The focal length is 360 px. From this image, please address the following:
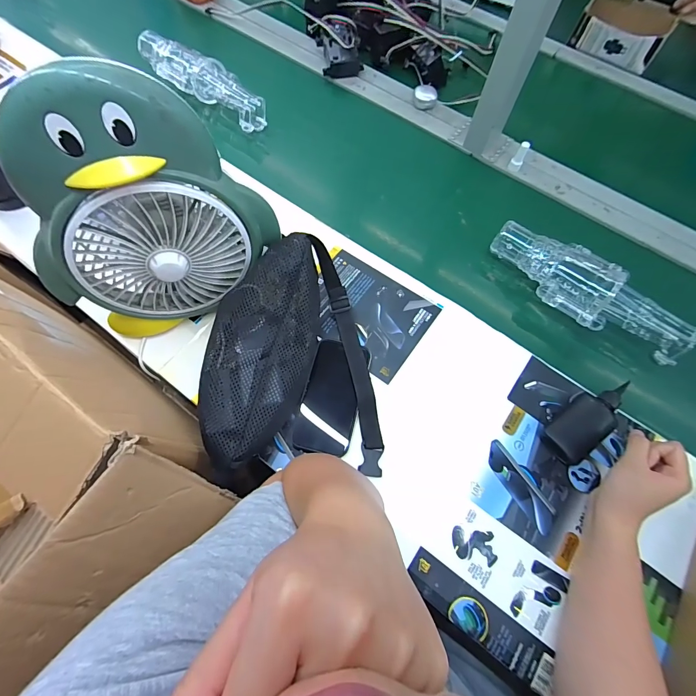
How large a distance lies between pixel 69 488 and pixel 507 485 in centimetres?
44.3

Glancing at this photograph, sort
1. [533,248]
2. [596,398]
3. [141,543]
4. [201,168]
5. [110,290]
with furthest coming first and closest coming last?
[533,248]
[596,398]
[110,290]
[201,168]
[141,543]

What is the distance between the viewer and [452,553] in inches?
16.38

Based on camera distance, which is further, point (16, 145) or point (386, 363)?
point (386, 363)

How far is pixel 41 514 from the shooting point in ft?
0.883

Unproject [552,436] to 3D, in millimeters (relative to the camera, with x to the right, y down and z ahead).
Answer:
(261, 113, 461)

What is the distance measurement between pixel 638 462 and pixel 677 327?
8.69 inches

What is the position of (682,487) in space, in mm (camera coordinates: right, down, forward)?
(346, 144, 374)

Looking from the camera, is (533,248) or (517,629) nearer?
(517,629)

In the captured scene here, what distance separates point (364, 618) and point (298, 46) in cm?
98.7

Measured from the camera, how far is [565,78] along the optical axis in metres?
0.892

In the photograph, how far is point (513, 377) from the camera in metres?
0.497

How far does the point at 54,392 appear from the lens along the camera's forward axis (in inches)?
11.02

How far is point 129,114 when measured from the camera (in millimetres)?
297

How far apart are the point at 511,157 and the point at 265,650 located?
78.2 centimetres

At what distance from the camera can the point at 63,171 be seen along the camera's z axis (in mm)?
310

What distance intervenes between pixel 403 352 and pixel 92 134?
0.400 meters

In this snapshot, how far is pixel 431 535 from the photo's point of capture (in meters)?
0.427

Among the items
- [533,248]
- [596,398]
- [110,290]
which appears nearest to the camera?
[110,290]

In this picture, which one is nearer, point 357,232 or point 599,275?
point 599,275

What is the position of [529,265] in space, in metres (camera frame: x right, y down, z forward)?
(0.271, -0.123, 0.541)

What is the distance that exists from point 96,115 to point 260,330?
238mm

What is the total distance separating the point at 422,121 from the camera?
2.330ft
